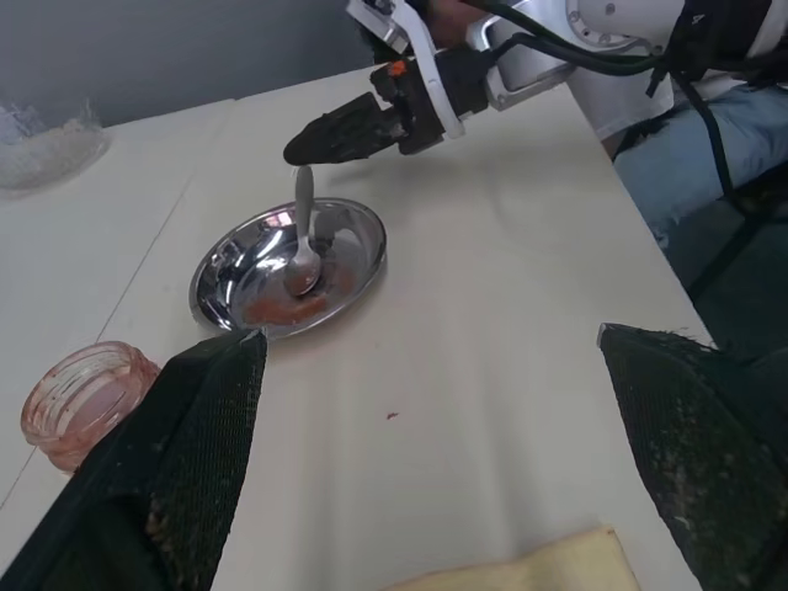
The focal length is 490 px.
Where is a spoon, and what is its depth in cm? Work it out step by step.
Position in the image: (302, 271)
Edges: (299, 295), (313, 176)
Size in pixels = √((313 - 299)² + (295 - 176)²) = 120 px
Actual size ≈ 9.0 cm
Depth = focal length × actual size / size in pixels = 490 × 9.0 / 120 = 36.8 cm
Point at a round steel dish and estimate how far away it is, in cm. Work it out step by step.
Position in the image: (237, 292)
Edges: (192, 313), (382, 226)
Size in pixels = √((382 - 192)² + (313 - 226)²) = 209 px
Actual size ≈ 13.9 cm
Depth = focal length × actual size / size in pixels = 490 × 13.9 / 209 = 32.6 cm
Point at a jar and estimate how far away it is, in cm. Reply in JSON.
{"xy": [91, 390], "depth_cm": 20.6}
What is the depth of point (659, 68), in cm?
27.2
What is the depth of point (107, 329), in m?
0.37
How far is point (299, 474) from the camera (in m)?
0.24
